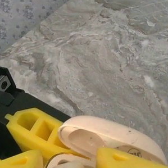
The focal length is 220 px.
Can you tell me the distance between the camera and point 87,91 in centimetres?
45.0

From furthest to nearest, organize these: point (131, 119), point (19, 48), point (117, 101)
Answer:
point (19, 48) → point (117, 101) → point (131, 119)

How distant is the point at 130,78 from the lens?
0.44m

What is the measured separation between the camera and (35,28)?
2.284ft

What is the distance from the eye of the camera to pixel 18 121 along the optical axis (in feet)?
0.42

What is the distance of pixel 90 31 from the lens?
588 millimetres

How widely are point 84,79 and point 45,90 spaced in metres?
0.09

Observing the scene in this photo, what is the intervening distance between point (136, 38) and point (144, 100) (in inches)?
6.92

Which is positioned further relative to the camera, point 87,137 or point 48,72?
point 48,72

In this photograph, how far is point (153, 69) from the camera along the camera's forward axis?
1.435ft

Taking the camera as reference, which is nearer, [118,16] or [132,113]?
[132,113]

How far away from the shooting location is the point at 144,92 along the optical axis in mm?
408

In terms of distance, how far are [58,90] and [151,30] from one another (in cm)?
25.7

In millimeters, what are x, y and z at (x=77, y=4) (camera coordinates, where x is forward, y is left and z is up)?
(710, 21, 260)

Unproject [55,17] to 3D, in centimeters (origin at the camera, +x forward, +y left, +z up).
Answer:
(70.1, 9.1, 21.7)

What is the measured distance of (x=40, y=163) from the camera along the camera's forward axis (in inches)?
3.54

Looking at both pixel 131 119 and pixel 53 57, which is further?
pixel 53 57

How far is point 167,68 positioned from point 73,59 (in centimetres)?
21.2

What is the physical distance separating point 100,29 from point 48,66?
0.17 m

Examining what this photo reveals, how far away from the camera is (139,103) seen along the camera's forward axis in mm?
396

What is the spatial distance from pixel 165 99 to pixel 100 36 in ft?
0.81

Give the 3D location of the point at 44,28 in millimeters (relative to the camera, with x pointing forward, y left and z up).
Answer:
(675, 125, 173)

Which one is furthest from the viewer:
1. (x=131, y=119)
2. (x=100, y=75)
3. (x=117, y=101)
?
(x=100, y=75)
